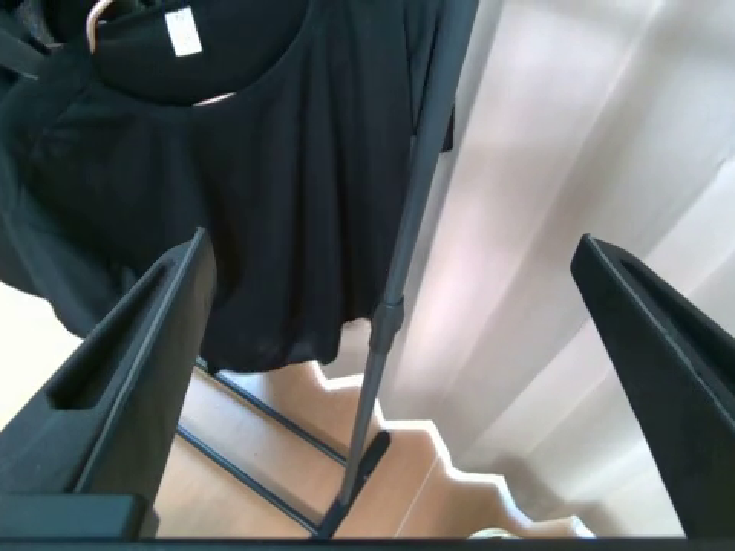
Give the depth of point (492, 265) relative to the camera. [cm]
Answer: Close to 77.4 cm.
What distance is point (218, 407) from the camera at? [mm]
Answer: That's 1233 mm.
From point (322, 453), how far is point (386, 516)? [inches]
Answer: Approximately 8.1 in.
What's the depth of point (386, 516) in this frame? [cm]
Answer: Around 113.3 cm.
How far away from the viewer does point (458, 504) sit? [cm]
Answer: Maybe 117.1 cm.
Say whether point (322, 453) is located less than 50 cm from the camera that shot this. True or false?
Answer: false
